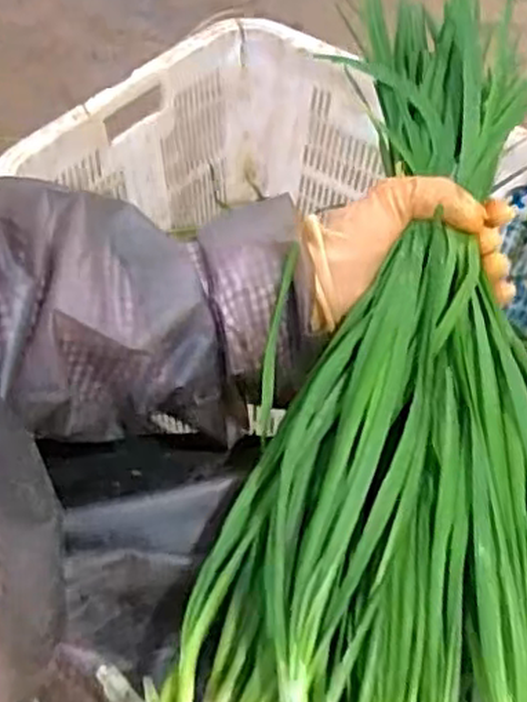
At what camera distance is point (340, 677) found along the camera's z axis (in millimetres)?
352

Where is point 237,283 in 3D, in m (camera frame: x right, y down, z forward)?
(-0.014, -0.037, 0.434)

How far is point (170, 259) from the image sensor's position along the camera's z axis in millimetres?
443

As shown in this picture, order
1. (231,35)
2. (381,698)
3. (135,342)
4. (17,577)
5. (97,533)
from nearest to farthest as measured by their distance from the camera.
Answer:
(17,577), (381,698), (135,342), (97,533), (231,35)

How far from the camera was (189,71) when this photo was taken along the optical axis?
99.2cm

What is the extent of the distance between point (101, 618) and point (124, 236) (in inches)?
8.20

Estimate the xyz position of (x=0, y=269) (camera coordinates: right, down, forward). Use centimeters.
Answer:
(-13.0, -4.1, 39.5)

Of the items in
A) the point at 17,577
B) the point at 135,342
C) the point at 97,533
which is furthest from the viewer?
the point at 97,533

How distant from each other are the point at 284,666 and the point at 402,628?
57 mm

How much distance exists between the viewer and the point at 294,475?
16.17 inches

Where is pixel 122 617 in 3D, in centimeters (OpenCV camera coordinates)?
(-7.7, 14.3, 45.0)

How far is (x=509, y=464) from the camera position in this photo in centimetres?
41.7

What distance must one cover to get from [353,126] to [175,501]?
777mm

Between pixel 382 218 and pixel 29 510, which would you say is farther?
pixel 382 218

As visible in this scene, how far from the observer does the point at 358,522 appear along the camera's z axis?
0.38 meters

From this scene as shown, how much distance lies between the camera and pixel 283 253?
0.43m

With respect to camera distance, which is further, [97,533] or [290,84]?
[290,84]

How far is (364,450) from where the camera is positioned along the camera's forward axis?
0.40 m

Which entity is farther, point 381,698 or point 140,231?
point 140,231

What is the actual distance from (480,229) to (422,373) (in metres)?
0.10

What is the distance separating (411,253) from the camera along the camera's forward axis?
44.9 centimetres

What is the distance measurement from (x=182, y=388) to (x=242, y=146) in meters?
0.78

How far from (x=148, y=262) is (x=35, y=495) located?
16.3 centimetres
